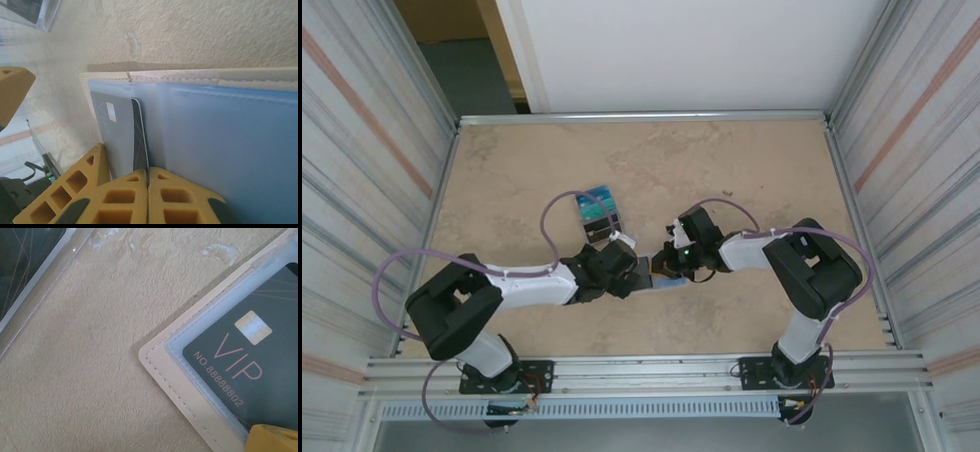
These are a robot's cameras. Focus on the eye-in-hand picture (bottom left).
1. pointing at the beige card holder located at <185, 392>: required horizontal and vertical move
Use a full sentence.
To aim the arm at the beige card holder located at <185, 392>, jog it 2.7 centimeters to the right and 0.8 centimeters up.
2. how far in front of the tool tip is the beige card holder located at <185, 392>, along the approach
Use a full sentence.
In the pointing direction, the distance still to close between the jaws and the beige card holder located at <185, 392> is 1.8 centimeters.
